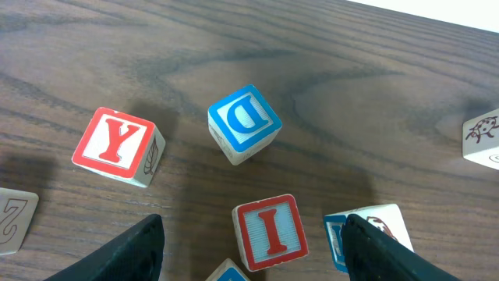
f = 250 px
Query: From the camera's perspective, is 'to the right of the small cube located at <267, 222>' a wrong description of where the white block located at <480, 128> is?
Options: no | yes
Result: no
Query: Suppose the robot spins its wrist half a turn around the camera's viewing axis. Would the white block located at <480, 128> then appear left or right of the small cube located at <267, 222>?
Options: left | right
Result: left
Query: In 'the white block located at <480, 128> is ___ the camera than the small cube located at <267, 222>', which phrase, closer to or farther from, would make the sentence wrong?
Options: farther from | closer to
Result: closer to
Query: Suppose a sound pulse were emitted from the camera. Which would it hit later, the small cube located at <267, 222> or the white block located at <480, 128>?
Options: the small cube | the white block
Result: the white block
